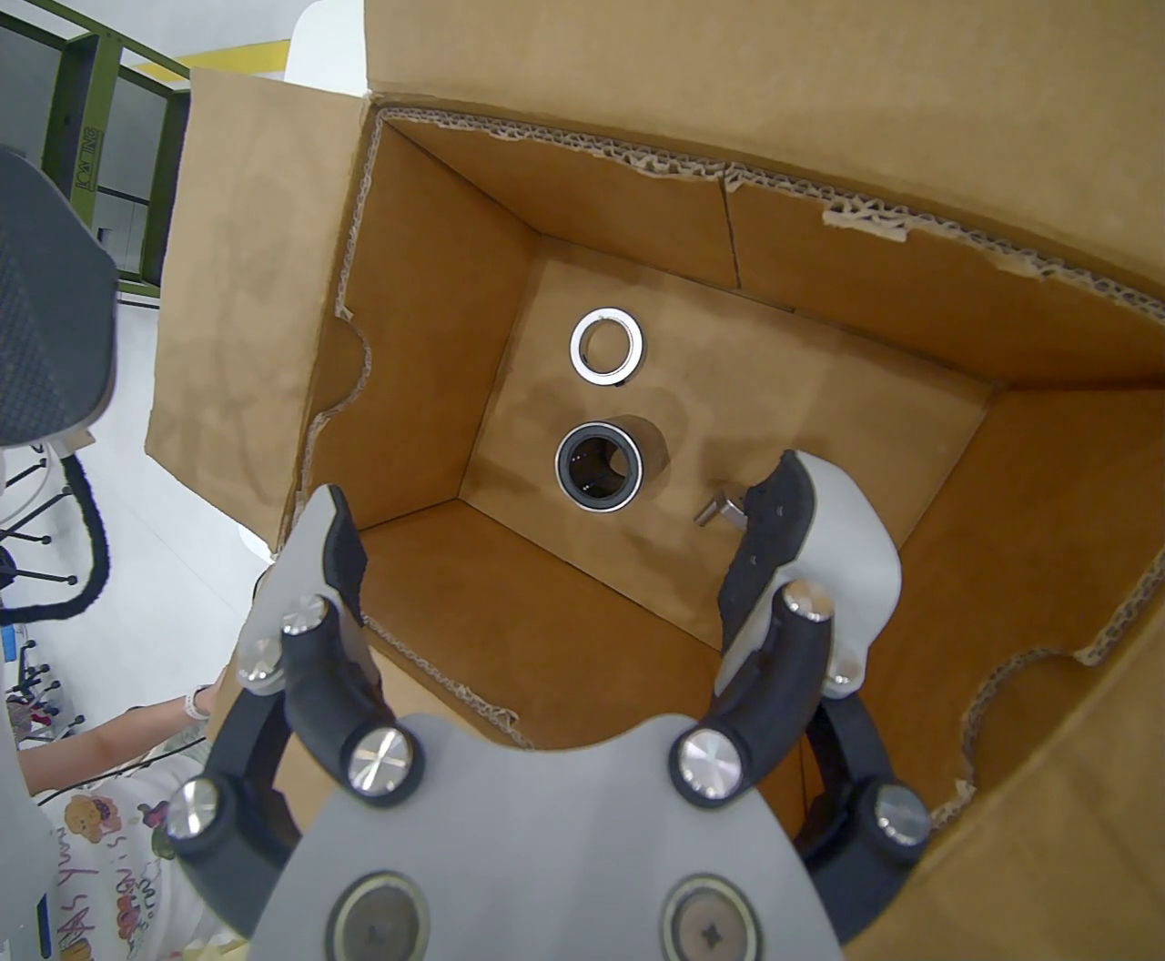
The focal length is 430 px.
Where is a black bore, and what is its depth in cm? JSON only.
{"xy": [599, 468], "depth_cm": 27.2}
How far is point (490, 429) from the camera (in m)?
0.345
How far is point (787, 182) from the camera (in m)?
0.113
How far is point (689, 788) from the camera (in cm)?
5.3
